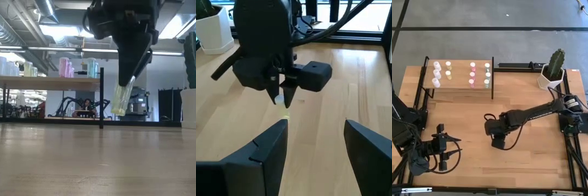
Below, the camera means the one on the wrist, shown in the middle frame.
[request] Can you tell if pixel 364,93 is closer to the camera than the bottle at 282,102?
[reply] nope
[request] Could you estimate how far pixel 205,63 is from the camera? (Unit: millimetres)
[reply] Its depth is about 654mm.
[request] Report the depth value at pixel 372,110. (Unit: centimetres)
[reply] I'd say 44.3cm.
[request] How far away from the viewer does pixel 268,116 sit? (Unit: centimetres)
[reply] 45.8cm, roughly.
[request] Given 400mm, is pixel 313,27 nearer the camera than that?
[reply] nope
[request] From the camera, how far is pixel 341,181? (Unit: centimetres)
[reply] Close to 33.2cm.
